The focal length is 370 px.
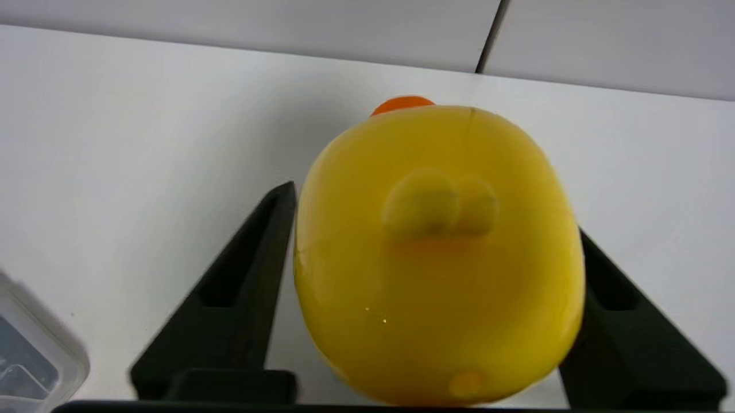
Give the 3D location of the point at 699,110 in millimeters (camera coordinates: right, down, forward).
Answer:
(162, -48, 181)

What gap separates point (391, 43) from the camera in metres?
0.187

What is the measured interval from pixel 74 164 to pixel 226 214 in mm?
89

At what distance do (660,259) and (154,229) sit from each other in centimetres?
22.9

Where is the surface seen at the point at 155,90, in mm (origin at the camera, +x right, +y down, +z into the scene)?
(-117, -65, 202)

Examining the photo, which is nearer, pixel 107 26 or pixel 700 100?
pixel 700 100

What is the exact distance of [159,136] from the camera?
7.57 inches

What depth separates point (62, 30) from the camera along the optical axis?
0.711 feet

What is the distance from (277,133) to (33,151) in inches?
5.05

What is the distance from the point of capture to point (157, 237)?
173 millimetres

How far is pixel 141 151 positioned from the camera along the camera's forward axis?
0.190 metres

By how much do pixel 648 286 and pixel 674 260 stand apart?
0.70 inches

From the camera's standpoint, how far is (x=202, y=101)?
0.198 meters

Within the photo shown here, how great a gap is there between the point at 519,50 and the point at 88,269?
226 millimetres

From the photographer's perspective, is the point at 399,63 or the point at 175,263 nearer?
the point at 175,263

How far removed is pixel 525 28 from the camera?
162 millimetres

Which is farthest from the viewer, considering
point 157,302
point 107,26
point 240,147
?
point 107,26

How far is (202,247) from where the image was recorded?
6.71 inches

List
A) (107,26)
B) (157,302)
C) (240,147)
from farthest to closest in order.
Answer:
(107,26) > (240,147) > (157,302)

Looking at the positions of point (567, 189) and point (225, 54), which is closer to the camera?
point (567, 189)

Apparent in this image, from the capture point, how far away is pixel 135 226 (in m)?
0.175

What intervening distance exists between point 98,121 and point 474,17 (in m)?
0.197

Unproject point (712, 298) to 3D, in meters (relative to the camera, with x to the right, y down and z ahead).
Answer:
(0.145, 0.038, 0.156)
